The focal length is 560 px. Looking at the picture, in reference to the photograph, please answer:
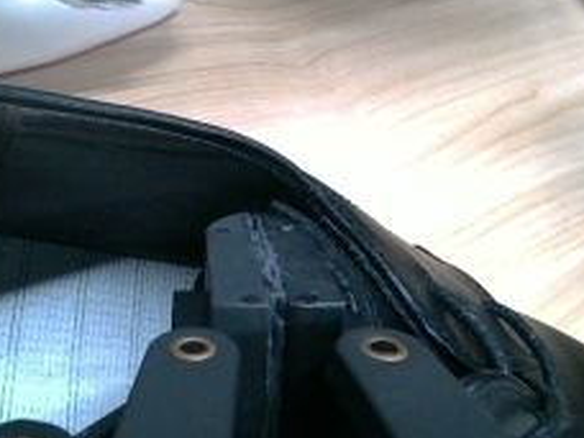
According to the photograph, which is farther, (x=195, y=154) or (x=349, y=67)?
(x=349, y=67)

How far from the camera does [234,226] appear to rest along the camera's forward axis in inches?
5.09

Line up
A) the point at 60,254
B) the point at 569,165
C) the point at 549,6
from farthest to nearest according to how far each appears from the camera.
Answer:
the point at 549,6 → the point at 569,165 → the point at 60,254

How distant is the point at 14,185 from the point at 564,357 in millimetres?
127

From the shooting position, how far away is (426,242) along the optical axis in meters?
0.247

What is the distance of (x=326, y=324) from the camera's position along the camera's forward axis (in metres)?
0.087

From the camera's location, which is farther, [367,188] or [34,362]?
[367,188]

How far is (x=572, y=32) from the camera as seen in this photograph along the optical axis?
0.383m

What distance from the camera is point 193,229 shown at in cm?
16.3

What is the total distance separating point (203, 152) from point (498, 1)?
0.287 meters

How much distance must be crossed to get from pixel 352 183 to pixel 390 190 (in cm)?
1.9

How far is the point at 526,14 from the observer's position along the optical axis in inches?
14.48

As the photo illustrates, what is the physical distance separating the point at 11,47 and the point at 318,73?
0.450 ft

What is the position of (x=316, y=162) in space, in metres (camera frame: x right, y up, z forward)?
(0.009, 0.023, 0.237)

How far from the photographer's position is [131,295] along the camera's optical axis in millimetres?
164

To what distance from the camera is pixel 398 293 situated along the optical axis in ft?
0.347

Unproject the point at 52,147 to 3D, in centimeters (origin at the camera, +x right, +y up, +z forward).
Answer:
(-5.5, 1.7, 12.2)

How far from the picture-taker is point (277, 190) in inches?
5.59

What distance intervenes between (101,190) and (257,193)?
42 mm

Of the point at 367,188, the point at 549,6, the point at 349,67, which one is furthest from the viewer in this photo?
the point at 549,6

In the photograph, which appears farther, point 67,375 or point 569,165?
point 569,165

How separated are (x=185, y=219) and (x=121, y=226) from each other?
0.019m

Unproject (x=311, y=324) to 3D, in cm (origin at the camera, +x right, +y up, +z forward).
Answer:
(0.3, -1.6, 8.6)
